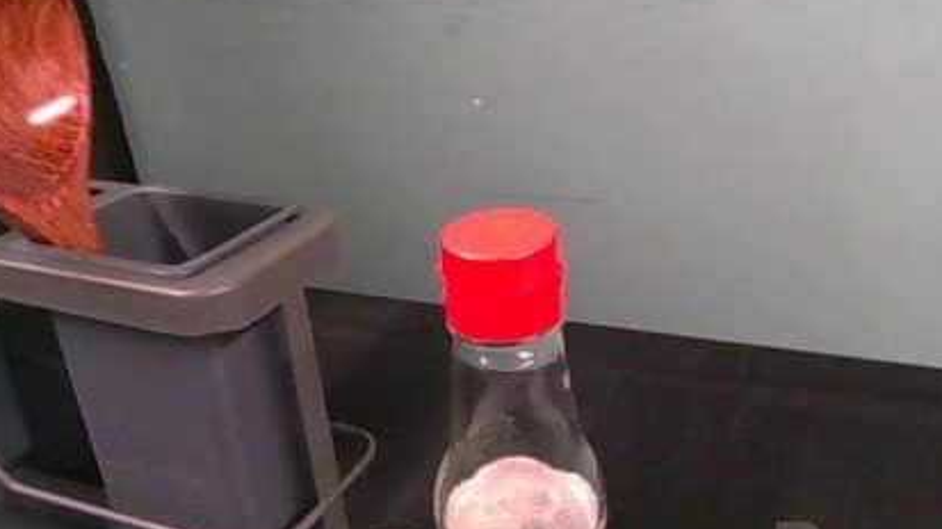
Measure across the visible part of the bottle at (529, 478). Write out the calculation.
True span ≈ 4.4 cm
Edges: (436, 488), (599, 471)
Apparent span = √((599 - 436)² + (488 - 471)²) = 164 px
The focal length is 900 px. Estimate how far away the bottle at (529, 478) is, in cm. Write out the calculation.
Depth = focal length × true span / apparent span = 900 × 4.4 / 164 = 24.1 cm
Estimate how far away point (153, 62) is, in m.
0.950
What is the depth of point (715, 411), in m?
0.436
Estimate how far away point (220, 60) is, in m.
0.919
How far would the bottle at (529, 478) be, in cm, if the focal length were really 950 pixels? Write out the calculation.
Depth = focal length × true span / apparent span = 950 × 4.4 / 164 = 25.5 cm
